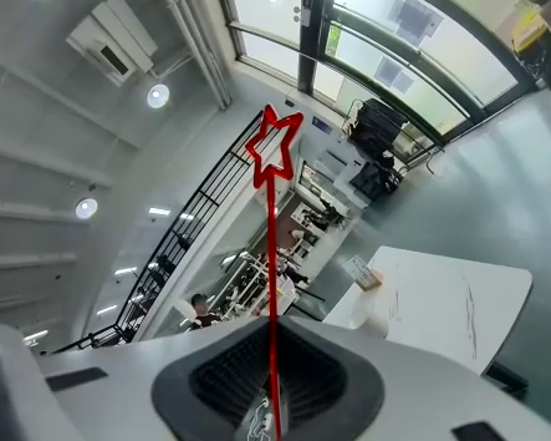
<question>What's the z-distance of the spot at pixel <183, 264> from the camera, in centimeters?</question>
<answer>434.9 cm</answer>
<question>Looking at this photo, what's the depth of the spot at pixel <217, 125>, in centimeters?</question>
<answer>492.0 cm</answer>
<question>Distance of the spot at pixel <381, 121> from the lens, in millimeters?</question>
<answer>2347 mm</answer>
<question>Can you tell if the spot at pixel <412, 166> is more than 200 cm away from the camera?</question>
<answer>yes</answer>
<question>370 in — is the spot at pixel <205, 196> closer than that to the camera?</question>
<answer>yes</answer>
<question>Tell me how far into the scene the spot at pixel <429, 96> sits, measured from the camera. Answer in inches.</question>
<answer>71.6 in</answer>
